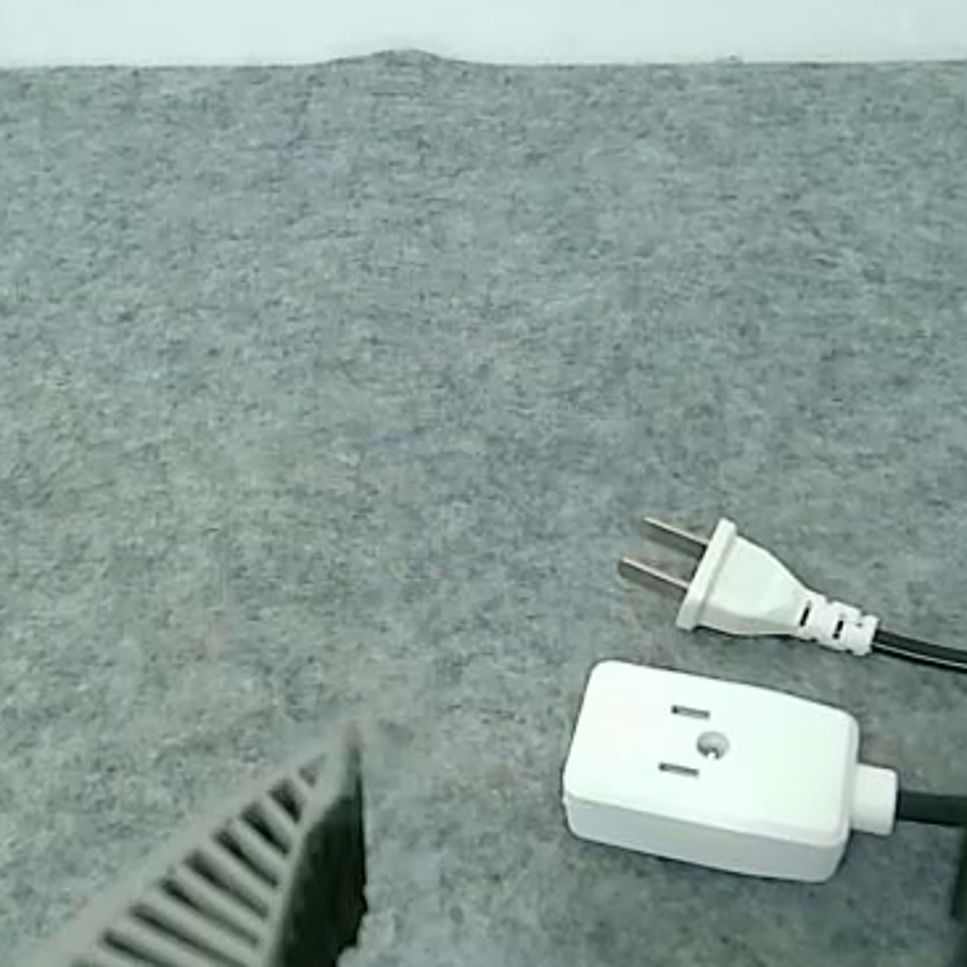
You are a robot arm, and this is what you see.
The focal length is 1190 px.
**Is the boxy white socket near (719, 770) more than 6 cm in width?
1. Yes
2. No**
2. No

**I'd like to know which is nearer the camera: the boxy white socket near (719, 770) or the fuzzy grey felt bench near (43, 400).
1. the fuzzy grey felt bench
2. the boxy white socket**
2. the boxy white socket

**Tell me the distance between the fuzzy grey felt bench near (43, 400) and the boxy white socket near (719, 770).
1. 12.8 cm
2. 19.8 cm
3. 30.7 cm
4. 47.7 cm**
2. 19.8 cm

